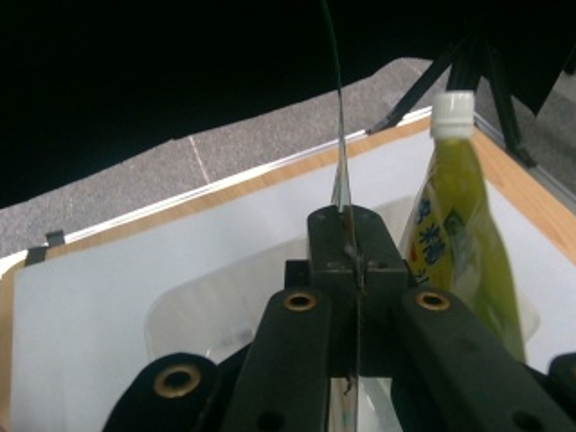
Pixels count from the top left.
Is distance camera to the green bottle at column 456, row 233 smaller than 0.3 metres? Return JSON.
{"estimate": true}
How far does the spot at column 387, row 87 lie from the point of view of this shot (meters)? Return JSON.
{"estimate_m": 1.560}
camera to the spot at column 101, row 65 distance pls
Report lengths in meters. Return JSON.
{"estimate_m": 1.050}
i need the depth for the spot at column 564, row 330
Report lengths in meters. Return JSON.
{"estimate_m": 0.315}
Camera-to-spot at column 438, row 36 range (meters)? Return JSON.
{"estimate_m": 1.412}
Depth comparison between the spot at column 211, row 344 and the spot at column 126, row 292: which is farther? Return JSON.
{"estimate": "spot at column 126, row 292"}
